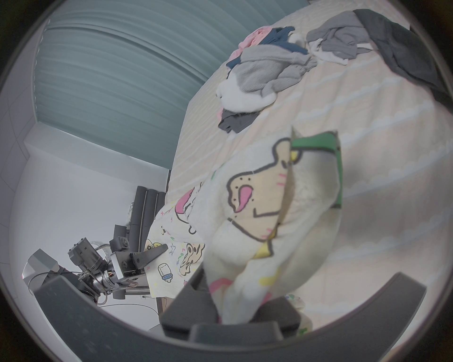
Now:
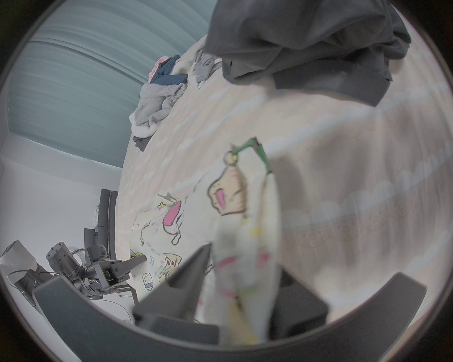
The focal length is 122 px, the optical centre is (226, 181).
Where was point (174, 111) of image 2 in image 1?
[310, 81]
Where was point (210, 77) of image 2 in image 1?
[357, 58]
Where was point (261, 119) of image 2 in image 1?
out of view
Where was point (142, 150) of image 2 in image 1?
[238, 129]
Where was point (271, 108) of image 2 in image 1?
out of view
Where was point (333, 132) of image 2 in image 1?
out of view
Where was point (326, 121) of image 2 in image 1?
out of view
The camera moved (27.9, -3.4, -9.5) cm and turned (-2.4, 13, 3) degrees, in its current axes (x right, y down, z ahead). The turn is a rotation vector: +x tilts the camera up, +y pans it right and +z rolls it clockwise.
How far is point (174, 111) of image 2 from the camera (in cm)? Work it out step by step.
Match in image 1: (310, 81)
Lens distortion: too large to triangulate
Depth by eye ≈ 30.4 cm
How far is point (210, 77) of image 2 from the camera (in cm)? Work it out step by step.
Match in image 1: (357, 58)
Lens distortion: too large to triangulate
Depth by eye ≈ 24.0 cm
